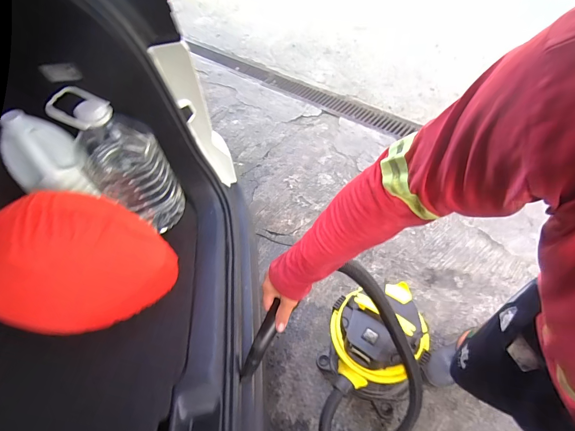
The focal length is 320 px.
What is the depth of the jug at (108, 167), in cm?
73.5
